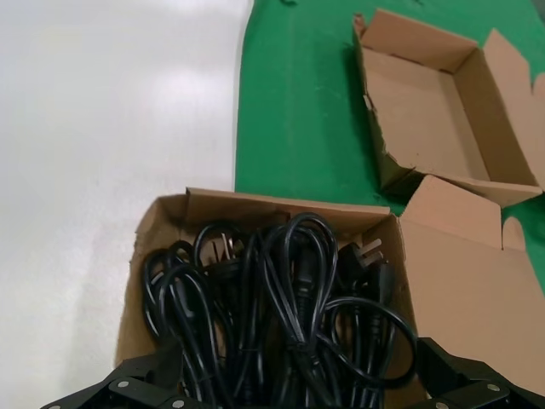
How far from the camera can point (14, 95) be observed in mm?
296

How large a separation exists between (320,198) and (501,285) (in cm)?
21.1

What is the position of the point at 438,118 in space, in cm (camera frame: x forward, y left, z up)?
(46.6, -23.1, 12.4)

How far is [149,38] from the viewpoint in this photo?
1.216 feet

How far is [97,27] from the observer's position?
0.356 m

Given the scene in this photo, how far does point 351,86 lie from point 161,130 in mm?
254

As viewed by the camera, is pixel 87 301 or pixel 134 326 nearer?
pixel 134 326

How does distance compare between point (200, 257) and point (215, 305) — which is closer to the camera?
point (215, 305)

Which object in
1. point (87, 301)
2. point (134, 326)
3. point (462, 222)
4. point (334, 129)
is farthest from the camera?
point (334, 129)

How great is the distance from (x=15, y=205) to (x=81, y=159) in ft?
0.201

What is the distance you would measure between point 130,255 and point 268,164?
15.7 cm

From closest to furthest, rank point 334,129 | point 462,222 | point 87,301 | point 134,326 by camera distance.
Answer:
point 134,326 < point 87,301 < point 462,222 < point 334,129

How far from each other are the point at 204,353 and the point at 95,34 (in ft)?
1.117

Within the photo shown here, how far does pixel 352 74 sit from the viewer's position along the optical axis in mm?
449

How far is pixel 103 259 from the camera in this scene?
10.34 inches

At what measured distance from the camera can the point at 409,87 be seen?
474mm

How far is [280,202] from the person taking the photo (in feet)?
0.872

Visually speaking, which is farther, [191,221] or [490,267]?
[490,267]

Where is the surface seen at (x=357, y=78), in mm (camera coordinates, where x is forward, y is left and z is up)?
(449, -112, 172)

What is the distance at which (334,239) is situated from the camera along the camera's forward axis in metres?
0.254

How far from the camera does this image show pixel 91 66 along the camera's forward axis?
0.333m

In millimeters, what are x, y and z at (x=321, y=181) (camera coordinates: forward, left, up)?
(357, -50, 26)

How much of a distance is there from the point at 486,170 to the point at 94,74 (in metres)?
0.490
